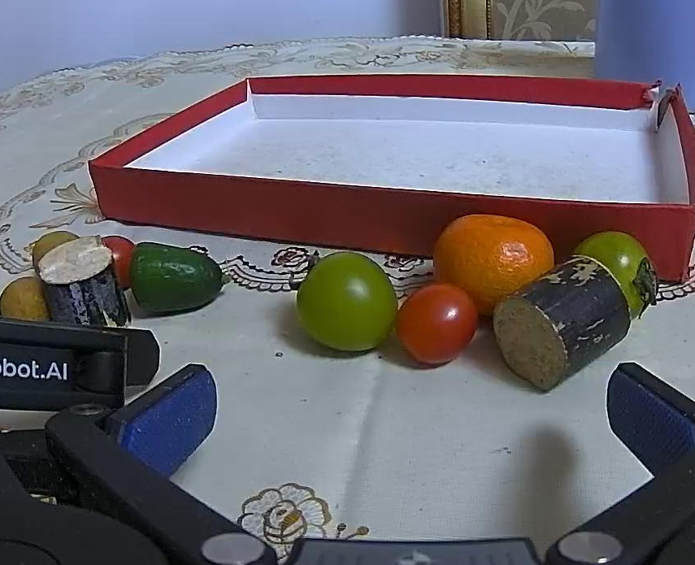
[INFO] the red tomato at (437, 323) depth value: 20 centimeters
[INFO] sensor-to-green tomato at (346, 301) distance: 20 centimeters
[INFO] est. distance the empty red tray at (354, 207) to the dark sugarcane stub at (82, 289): 12 centimeters
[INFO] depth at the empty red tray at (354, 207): 26 centimeters
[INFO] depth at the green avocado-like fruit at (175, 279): 24 centimeters
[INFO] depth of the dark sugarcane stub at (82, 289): 23 centimeters
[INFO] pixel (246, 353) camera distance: 22 centimeters
